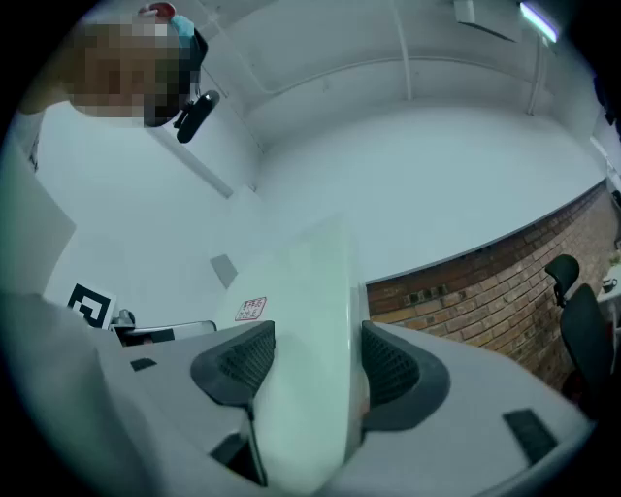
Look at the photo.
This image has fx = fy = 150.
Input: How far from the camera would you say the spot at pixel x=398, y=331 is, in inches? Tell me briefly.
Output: The estimated depth of the spot at pixel x=398, y=331 from the camera is 3.1 in.
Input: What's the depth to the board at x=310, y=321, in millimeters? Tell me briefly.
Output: From the lens, the board at x=310, y=321 is about 103 mm away.
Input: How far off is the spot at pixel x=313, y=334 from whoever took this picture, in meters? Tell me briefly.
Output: The camera is separated from the spot at pixel x=313, y=334 by 0.097 m.
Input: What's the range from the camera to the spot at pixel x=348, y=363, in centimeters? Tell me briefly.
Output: Measured from the camera, the spot at pixel x=348, y=363 is 7.3 cm away.
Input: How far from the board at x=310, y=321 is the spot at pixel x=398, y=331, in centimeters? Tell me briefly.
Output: Going straight from the spot at pixel x=398, y=331 to the board at x=310, y=321 covers 6.1 cm.
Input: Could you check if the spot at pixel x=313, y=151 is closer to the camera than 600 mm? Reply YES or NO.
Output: NO
